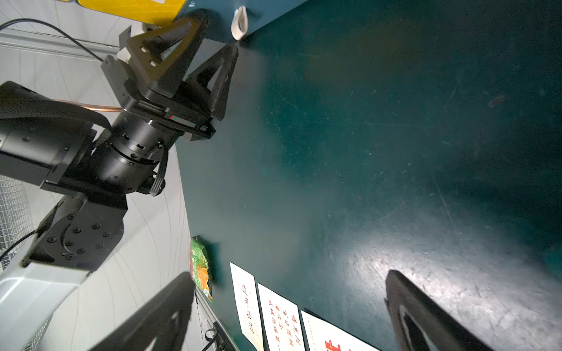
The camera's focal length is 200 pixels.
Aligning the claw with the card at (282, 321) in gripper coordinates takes 5 mm left and 209 mm down.
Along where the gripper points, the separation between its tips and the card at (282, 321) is 99 mm.
